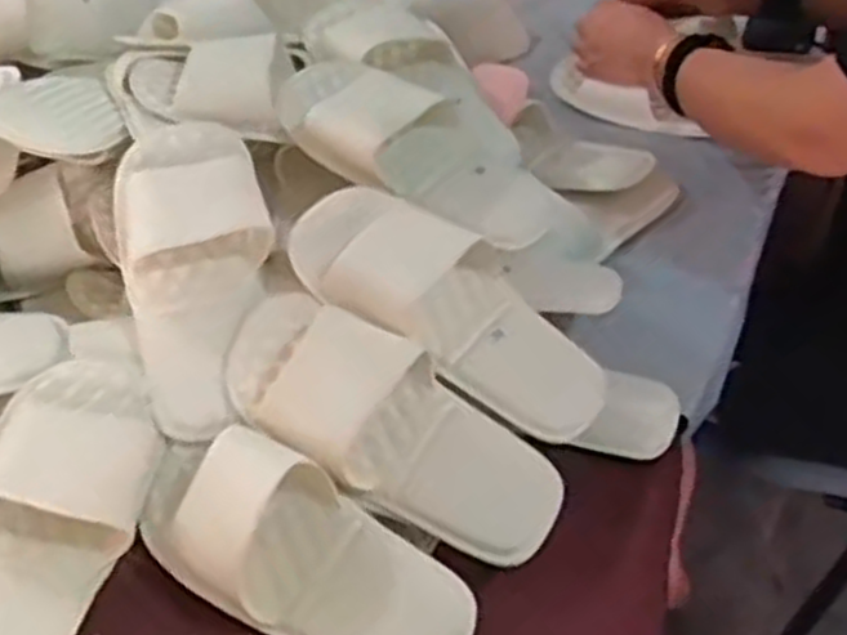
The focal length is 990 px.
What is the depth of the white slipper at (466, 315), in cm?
67.6
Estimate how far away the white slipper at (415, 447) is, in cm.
63.6
